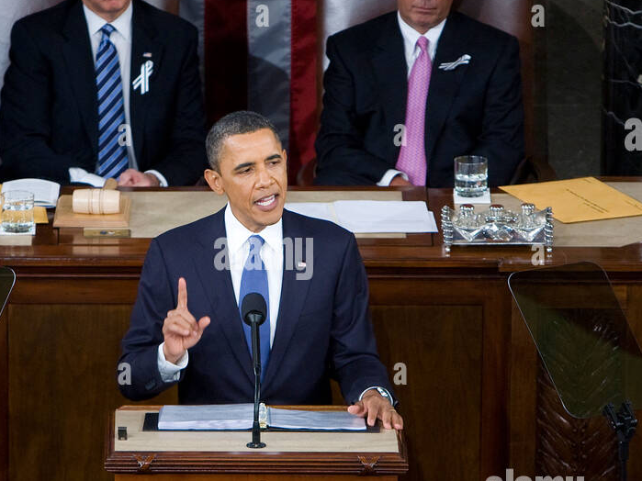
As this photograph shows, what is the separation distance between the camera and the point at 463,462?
9.27 meters

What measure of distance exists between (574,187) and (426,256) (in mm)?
1409

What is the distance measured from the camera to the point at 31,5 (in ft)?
41.0

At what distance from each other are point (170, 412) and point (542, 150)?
25.0 feet

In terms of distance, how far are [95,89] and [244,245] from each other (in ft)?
13.4

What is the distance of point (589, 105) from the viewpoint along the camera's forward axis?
14.1 meters

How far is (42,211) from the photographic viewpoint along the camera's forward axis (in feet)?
32.8

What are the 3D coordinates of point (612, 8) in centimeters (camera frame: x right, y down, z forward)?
(101, -81, 1262)

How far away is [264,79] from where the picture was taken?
45.3ft

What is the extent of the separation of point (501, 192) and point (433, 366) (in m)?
1.33

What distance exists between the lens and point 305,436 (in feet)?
20.8

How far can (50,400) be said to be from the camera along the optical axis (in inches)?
362

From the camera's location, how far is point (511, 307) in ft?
30.1

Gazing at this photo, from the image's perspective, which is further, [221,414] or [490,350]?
[490,350]

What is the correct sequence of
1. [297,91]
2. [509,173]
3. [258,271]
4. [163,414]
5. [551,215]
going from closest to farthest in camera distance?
[163,414], [258,271], [551,215], [509,173], [297,91]

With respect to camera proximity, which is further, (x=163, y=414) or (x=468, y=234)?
(x=468, y=234)

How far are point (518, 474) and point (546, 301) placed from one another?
1.78 m

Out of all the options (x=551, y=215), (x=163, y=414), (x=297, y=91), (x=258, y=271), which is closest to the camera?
(x=163, y=414)

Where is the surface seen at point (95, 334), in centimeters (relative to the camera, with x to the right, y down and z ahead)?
(-57, 24, 922)

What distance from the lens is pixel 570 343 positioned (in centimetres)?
668

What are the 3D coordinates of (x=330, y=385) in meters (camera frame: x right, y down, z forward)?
(0.02, 0.35, 8.72)

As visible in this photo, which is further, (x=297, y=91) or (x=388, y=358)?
(x=297, y=91)

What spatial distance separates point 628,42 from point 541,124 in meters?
1.52
